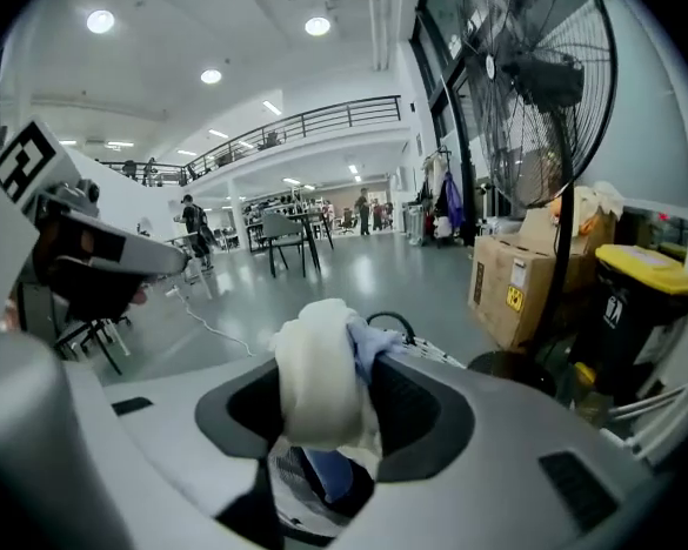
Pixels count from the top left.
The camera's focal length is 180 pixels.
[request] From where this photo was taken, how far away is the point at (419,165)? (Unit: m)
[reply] 3.4 m
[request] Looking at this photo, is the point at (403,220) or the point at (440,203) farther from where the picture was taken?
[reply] the point at (403,220)
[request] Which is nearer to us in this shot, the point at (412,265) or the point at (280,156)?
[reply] the point at (412,265)
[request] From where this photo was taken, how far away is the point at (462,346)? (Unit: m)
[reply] 0.8 m
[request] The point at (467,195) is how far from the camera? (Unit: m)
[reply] 2.2 m
